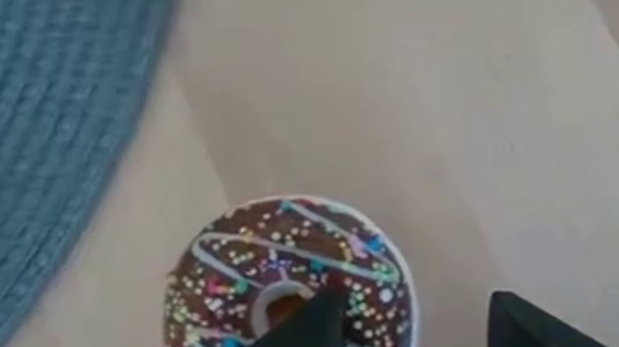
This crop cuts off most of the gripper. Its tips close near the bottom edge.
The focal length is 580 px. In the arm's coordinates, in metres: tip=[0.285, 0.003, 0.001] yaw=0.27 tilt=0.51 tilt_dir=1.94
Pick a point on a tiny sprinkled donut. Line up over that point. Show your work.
Tiny sprinkled donut: pixel (289, 246)
Spot straight below the gripper: (422, 329)
Error right in the image ~ -0.025 m
Error up in the image ~ 0.016 m
Image right, in the arm's axes = (cos(yaw), sin(yaw)) = (cos(0.27), sin(0.27)) = (0.964, 0.267)
Image up, in the arm's axes = (-sin(yaw), cos(yaw)) = (-0.267, 0.964)
Move = error right * image right + error up * image up = -0.025 * (0.964, 0.267) + 0.016 * (-0.267, 0.964) = (-0.028, 0.009) m
New position = tip + move = (0.285, 0.003) + (-0.028, 0.009) = (0.257, 0.012) m
Length of the move = sqrt((-0.028)**2 + 0.009**2) = 0.029 m
Lined up before the move (within 0.02 m)? 0.029 >= 0.02, so no
